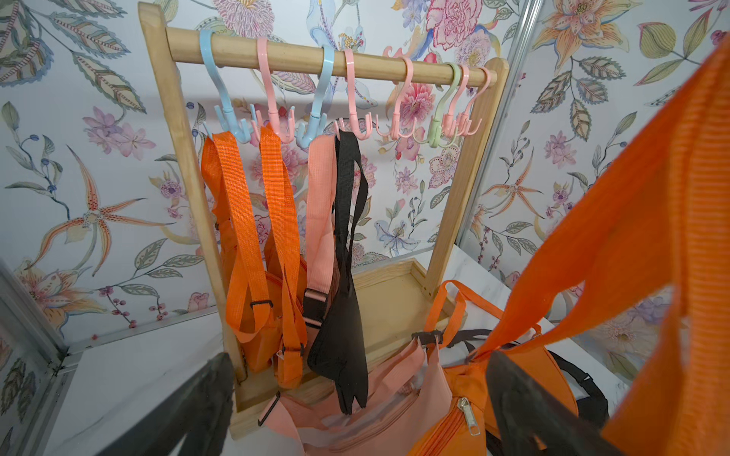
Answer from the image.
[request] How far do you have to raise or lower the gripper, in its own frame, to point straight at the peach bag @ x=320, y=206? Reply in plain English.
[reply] Shift 6.7 centimetres down.
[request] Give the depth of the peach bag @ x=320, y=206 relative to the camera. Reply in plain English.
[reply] Close to 39.1 centimetres.
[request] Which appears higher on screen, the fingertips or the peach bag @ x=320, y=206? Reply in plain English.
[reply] The peach bag @ x=320, y=206 is higher in the picture.
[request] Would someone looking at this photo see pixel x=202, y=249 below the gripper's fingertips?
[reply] No.
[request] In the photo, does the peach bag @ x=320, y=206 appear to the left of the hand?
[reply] Yes
